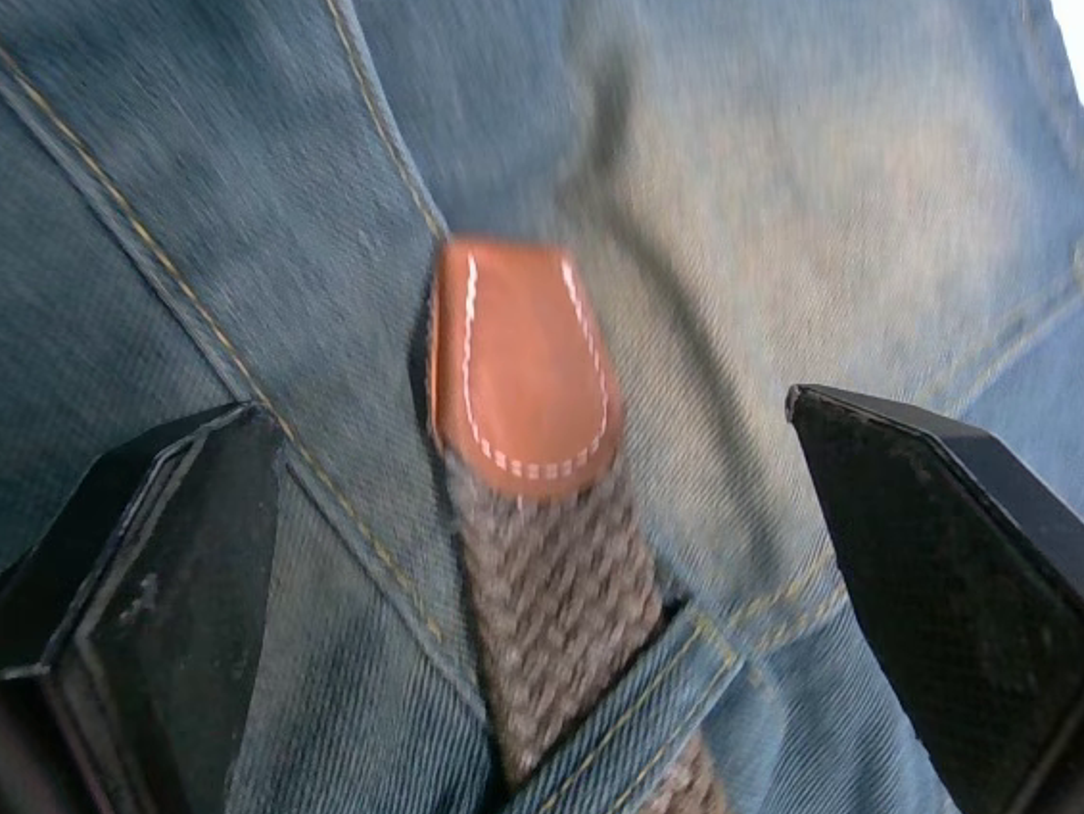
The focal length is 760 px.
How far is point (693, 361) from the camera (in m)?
0.135
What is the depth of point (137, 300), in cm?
9.4
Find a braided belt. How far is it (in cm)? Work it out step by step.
Location: (534, 480)
Opposite edges: (493, 242), (587, 715)
Apparent size = √((587 − 493)² + (715 − 242)²) = 482 px
True size ≈ 7.1 cm
Distance = focal length × true size ÷ apparent size = 760 × 7.1 ÷ 482 = 11.2 cm
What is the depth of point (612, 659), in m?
0.111
